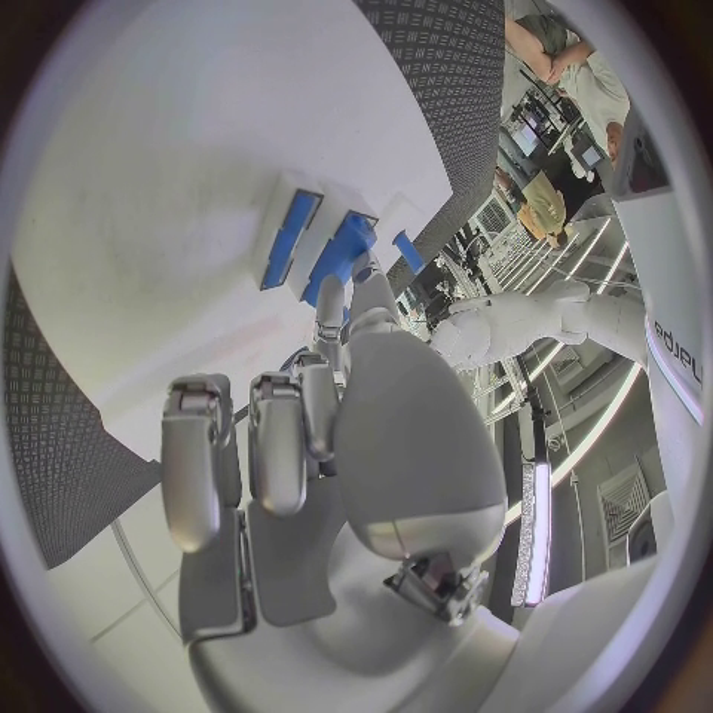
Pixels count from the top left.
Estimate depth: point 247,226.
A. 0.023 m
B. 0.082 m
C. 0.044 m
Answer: B
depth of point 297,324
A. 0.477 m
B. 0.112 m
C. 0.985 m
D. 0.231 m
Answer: D
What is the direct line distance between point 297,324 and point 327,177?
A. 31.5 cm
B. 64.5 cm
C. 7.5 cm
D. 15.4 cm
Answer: D
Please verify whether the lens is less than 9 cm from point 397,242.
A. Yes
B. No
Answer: B
